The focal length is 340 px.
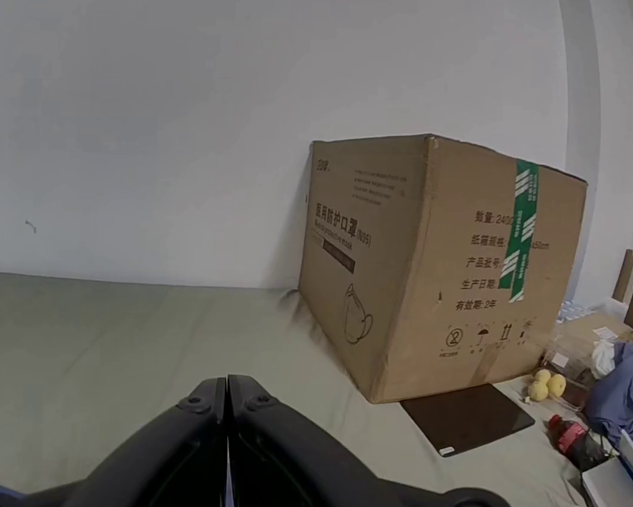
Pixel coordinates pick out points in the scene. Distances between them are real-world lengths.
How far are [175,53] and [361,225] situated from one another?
0.748 m

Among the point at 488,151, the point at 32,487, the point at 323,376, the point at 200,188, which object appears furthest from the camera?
the point at 200,188

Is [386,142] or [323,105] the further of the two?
[323,105]

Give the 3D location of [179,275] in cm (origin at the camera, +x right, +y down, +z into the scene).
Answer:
(-44.0, 7.6, 103.9)

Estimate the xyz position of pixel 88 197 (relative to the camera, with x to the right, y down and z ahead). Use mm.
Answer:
(-697, -172, 875)

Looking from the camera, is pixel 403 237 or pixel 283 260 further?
pixel 283 260

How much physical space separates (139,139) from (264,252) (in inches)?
21.21

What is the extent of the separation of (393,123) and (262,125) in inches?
18.23

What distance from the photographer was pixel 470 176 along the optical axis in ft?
1.803

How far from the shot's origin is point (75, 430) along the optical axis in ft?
1.262

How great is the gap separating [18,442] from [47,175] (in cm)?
84.4

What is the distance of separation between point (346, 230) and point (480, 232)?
12.80 inches

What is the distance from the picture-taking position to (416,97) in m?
1.121

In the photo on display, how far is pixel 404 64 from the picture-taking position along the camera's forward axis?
1.074 m

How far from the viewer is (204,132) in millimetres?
943

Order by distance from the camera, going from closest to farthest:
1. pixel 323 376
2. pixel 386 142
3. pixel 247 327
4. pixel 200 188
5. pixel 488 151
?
pixel 488 151 < pixel 386 142 < pixel 323 376 < pixel 247 327 < pixel 200 188

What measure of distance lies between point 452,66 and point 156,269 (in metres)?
1.305

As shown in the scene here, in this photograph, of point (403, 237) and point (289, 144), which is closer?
point (403, 237)

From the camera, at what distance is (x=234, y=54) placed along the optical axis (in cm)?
90.2

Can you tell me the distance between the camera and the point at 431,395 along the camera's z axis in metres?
0.674

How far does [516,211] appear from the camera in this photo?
605 mm

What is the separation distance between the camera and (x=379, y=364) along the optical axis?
62.4 cm

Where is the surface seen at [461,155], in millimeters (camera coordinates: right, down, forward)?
(251, -157, 535)
